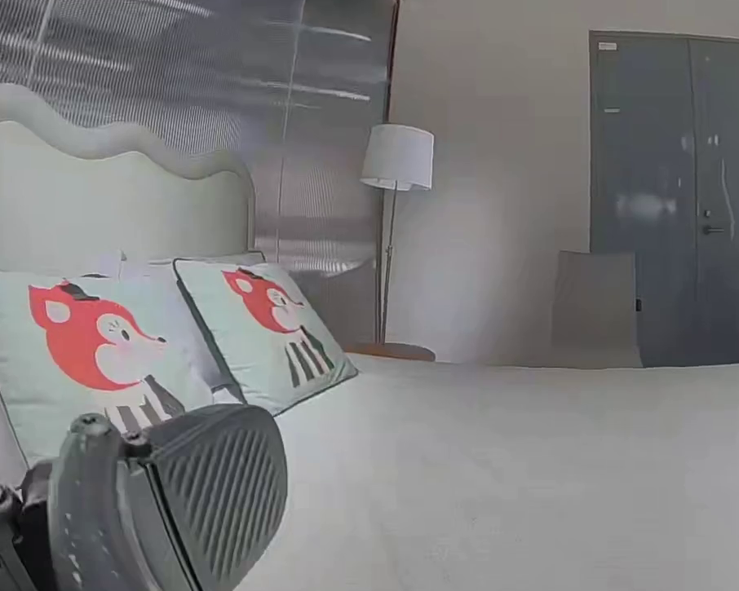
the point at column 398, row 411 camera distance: 1.1 m.
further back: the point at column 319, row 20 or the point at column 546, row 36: The point at column 546, row 36.
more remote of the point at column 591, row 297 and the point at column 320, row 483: The point at column 591, row 297.
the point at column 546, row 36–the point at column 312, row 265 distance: 2.1 m.
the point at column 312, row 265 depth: 2.3 m.
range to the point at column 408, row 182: 2.3 m.
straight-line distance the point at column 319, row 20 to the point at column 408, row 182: 0.9 m.
